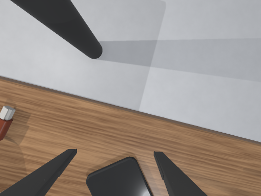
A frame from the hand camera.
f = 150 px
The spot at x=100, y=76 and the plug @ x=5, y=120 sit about 63 centimetres from each other.
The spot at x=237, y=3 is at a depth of 79 centimetres.
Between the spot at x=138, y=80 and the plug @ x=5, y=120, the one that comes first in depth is the plug @ x=5, y=120.
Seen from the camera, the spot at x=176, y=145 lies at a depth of 21 centimetres.
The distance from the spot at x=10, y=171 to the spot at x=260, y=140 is 110 centimetres.
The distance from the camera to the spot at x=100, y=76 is 81 centimetres.
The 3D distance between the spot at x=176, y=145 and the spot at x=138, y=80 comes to 62 centimetres.
